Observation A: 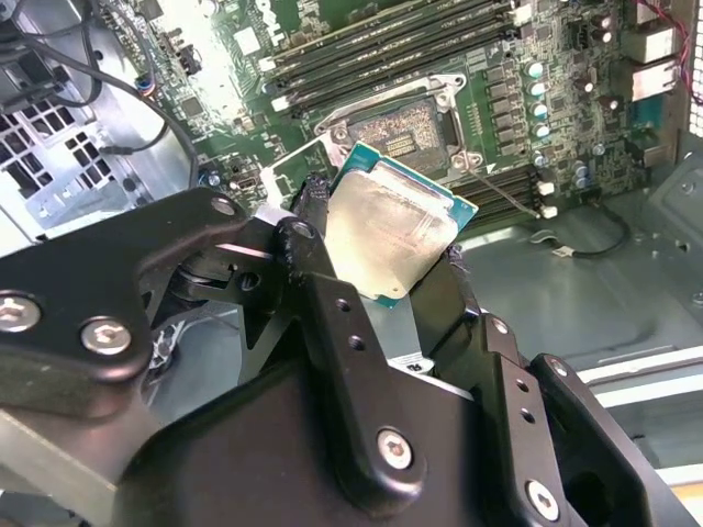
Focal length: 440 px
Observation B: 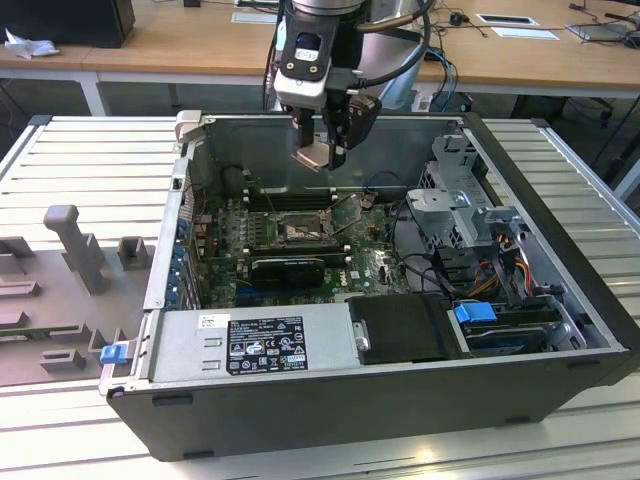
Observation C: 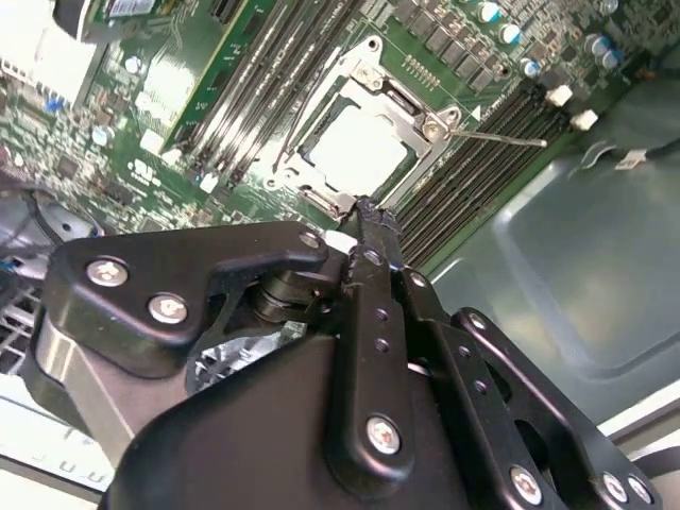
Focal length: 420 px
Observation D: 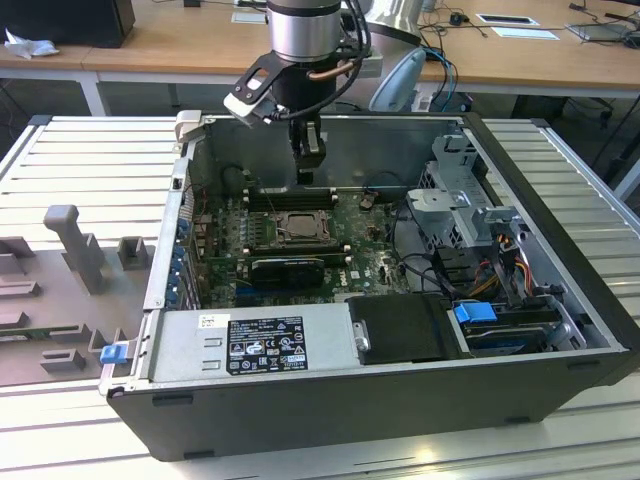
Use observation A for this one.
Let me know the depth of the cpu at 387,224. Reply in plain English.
From the lens, the cpu at 387,224 is about 14.0cm away.
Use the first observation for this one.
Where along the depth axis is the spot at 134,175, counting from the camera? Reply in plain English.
From the lens, the spot at 134,175 is about 33.0cm away.
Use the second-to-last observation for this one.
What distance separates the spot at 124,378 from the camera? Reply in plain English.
The spot at 124,378 is at a depth of 6.6cm.
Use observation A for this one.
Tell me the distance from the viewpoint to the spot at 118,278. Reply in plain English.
The estimated depth of the spot at 118,278 from the camera is 7.0cm.
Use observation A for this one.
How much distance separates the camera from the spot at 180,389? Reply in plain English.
The picture puts the spot at 180,389 at a depth of 32.4cm.
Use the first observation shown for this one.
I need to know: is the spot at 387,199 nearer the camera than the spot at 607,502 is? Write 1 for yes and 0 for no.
0
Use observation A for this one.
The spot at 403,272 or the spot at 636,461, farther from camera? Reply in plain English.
Of the spot at 403,272 and the spot at 636,461, the one farther from the camera is the spot at 403,272.
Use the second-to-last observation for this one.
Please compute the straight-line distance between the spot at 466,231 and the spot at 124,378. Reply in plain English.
The real-world distance between the spot at 466,231 and the spot at 124,378 is approximately 23.0cm.
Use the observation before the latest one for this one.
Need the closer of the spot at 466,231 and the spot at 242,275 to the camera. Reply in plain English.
In the comparison between the spot at 466,231 and the spot at 242,275, the closer to the camera is the spot at 242,275.
